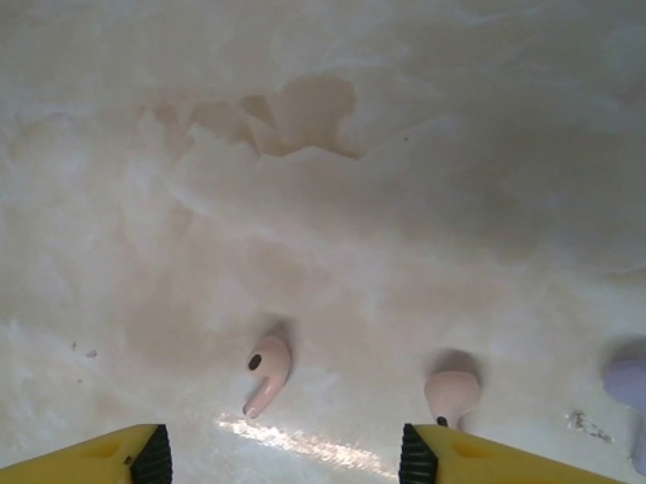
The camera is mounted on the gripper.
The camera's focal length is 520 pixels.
### With pixel x growing to the right, is the x of the pale pink stemmed plastic earbud at (453, 393) minus the x of the lilac earbud at (641, 384) negative or positive? Format: JSON
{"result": "negative"}

### After trading the spots of the pale pink stemmed plastic earbud at (453, 393) and the lilac earbud at (641, 384), which way would the pale pink stemmed plastic earbud at (453, 393) have moved in the picture, right or left? Format: JSON
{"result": "right"}

